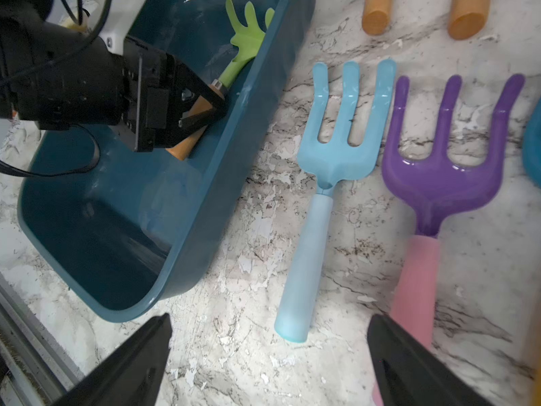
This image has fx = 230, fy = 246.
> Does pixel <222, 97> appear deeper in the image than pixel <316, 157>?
Yes.
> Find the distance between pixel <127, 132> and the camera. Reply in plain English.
Pixel <127, 132> sits about 0.179 m away.
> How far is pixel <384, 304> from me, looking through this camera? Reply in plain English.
Approximately 0.166 m.
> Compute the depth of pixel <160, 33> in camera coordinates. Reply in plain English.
Somewhere near 0.292 m.
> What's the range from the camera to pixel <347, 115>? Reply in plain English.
That's 0.201 m.
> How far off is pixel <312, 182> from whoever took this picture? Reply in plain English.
Roughly 0.203 m.
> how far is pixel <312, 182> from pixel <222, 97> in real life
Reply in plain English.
The distance is about 0.132 m.
